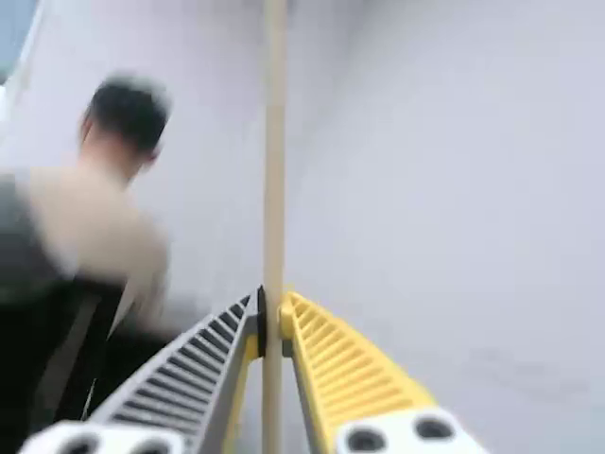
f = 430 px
Of the spot at (x=347, y=171) and the spot at (x=356, y=307), the one sitting further away is the spot at (x=347, y=171).
The camera sees the spot at (x=545, y=357) at a depth of 0.70 m.
Relative to the camera, the spot at (x=241, y=180) sits at a depth of 1.60 m.
The photo places the spot at (x=228, y=221) at a depth of 1.59 m.
